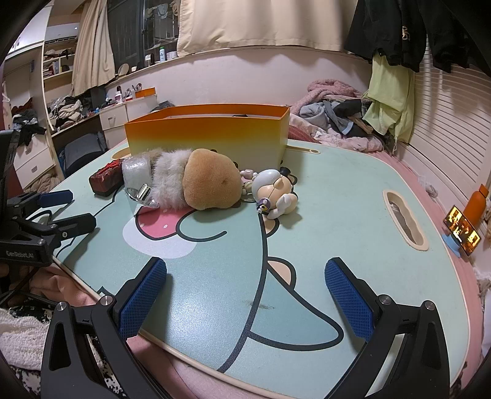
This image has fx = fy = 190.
The plush seen at 212,182 is approximately 5 centimetres in width.
Measured in 3D, the distance from the plush seen at 212,182 to the box seen at 253,137 is 9 centimetres.
